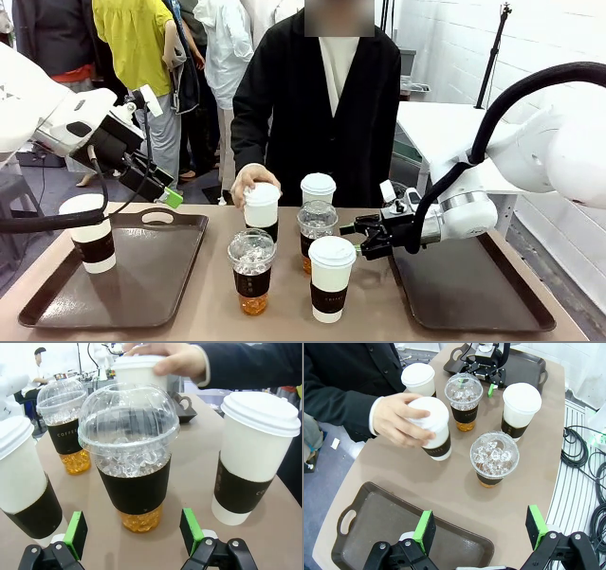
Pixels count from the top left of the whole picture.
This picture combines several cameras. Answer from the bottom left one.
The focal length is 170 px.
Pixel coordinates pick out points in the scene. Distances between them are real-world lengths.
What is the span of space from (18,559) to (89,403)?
0.795 feet

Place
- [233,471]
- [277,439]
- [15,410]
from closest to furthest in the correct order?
[277,439], [233,471], [15,410]

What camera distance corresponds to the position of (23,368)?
182.0cm

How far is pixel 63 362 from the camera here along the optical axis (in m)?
1.873

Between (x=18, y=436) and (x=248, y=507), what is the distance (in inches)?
10.18

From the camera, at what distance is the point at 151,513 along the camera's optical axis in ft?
0.628

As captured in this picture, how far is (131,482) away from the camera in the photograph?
5.75 inches

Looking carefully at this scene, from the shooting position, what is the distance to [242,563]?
0.243 ft

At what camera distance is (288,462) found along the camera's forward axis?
29.8 cm

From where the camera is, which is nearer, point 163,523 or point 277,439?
point 277,439

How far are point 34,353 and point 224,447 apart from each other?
9.496ft

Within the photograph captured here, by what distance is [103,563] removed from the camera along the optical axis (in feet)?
0.591

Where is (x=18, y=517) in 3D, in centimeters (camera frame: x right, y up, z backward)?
(-14.3, -6.0, -13.7)

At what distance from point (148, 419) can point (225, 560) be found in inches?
4.34

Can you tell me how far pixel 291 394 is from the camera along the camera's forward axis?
1.748m

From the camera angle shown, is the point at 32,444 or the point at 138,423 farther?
the point at 32,444

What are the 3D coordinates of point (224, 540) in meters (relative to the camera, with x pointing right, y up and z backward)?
(0.097, -0.106, -0.197)

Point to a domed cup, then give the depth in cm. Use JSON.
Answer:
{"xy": [129, 461], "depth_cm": 13.0}
